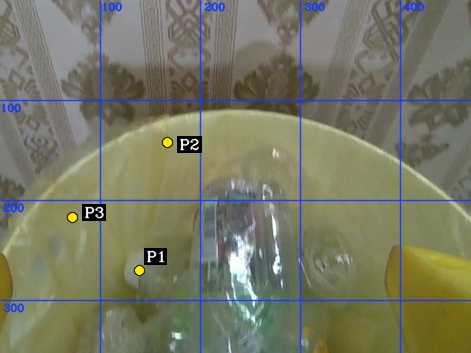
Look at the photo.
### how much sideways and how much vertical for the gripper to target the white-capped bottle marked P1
left by 4.3 centimeters and down by 17.0 centimeters

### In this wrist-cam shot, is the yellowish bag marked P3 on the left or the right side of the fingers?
left

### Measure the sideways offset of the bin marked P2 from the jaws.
left by 1.8 centimeters

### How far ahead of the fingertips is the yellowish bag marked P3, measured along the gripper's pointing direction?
11.9 centimeters

